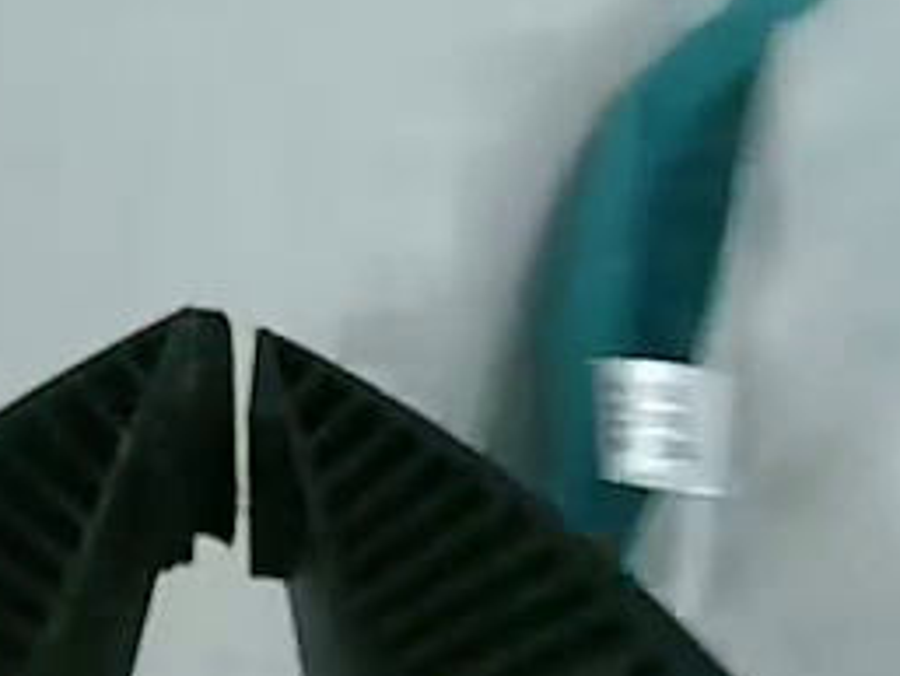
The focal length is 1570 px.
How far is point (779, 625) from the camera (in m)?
0.168
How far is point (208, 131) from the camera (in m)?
0.227
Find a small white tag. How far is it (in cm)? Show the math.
Pixel: (660, 411)
Endpoints: (653, 488), (663, 363)
Size in pixels = √((663 − 653)² + (488 − 363)²) = 125 px
Actual size ≈ 1.4 cm
Distance = focal length × actual size / size in pixels = 1570 × 1.4 / 125 = 17.6 cm
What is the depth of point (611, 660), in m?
0.092
